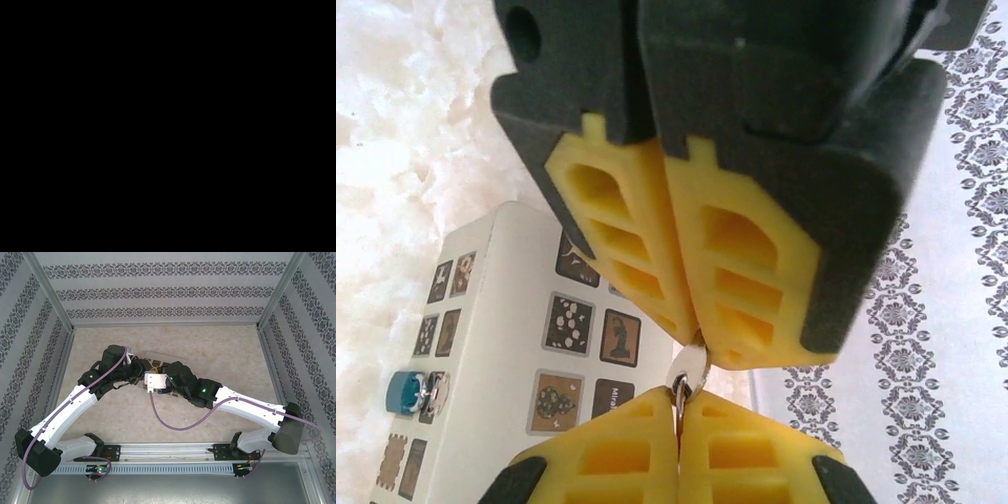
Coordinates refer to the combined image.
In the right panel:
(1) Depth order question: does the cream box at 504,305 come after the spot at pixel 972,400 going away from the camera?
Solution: No
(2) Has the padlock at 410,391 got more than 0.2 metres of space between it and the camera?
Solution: Yes
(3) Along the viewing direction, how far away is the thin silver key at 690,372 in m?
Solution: 0.088
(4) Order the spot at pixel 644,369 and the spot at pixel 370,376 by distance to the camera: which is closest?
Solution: spot at pixel 370,376
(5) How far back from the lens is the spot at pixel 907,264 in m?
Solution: 0.538
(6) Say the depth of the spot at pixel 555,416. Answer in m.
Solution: 0.259
